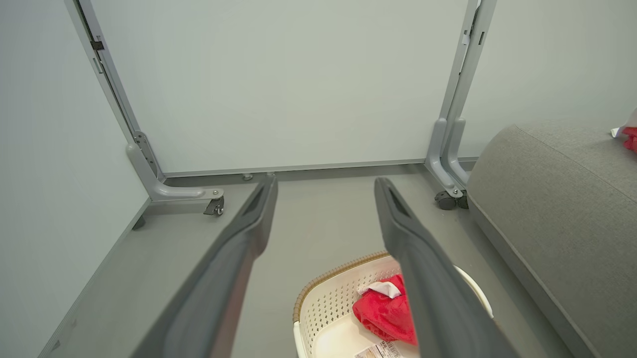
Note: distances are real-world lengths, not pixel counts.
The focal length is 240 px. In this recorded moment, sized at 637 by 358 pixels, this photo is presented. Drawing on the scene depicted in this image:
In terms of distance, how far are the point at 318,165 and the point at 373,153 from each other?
0.208 meters

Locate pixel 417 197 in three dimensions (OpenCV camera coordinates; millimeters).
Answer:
(358, 27, 886)

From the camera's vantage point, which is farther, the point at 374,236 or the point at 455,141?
the point at 455,141

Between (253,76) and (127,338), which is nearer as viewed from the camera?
(127,338)

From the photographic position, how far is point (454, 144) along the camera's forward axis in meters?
0.883

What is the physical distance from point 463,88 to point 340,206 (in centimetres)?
56.0

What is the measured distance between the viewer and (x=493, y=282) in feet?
2.009

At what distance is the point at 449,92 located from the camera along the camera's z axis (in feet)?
2.580

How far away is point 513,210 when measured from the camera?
0.538 m

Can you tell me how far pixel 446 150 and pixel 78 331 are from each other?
1.190m

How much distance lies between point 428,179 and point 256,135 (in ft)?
2.202

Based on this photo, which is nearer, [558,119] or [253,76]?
[558,119]

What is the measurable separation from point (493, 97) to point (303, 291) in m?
0.879

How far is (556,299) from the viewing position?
43.6 centimetres

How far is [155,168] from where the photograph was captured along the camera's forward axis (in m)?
0.843

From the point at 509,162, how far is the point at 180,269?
0.873 m

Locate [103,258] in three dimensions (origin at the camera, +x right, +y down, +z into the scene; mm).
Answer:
(-514, 164, 557)

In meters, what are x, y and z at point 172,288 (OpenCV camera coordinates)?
(-0.374, 0.252, 0.606)

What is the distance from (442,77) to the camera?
0.756 metres

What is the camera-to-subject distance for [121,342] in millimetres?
502

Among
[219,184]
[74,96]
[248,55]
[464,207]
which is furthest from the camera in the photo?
[219,184]

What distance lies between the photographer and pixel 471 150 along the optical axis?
3.035 ft

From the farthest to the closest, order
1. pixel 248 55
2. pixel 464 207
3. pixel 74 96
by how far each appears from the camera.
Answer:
pixel 464 207 > pixel 248 55 > pixel 74 96
